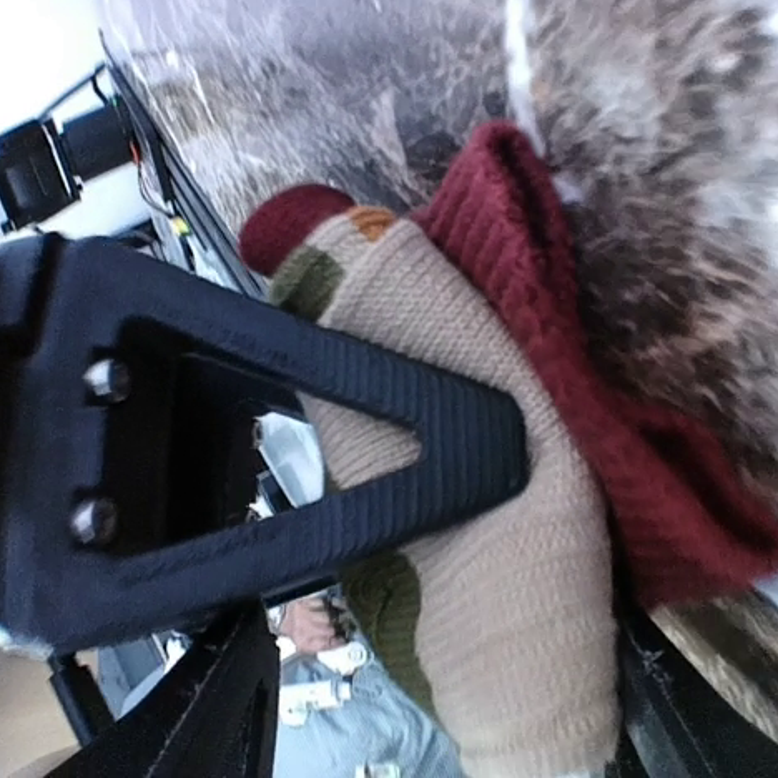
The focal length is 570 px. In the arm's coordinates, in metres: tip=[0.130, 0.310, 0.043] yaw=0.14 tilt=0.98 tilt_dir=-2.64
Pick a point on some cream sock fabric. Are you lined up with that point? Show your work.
Cream sock fabric: pixel (517, 624)
Spot straight below the gripper: (440, 583)
Gap right in the picture ≈ 0.013 m
Gap up in the picture ≈ 0.009 m, after correcting for the viewing angle (in raw pixels, the point is below the landing spot)
Picture right, in the arm's axes = (cos(yaw), sin(yaw)) = (cos(0.14), sin(0.14)) = (0.990, 0.140)
Picture up, in the arm's axes = (-sin(yaw), cos(yaw)) = (-0.140, 0.990)
Move = gap right × picture right + gap up × picture up = 0.013 × (0.990, 0.140) + 0.009 × (-0.140, 0.990) = (0.012, 0.011) m
Target = tip + move = (0.130, 0.310) + (0.012, 0.011) = (0.142, 0.321) m
Distance to move = √(0.012² + 0.011²) = 0.016 m
Lined up (within 0.02 m)? 0.016 < 0.02, so yes
